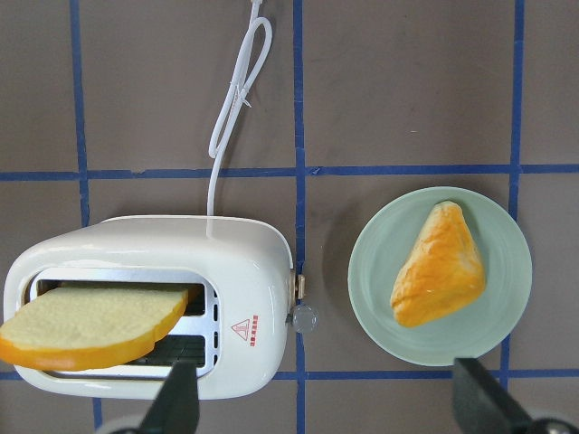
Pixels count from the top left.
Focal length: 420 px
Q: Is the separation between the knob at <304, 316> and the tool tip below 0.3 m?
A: Yes.
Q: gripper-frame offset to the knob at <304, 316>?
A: 0.002 m left, then 0.041 m down, then 0.184 m forward.
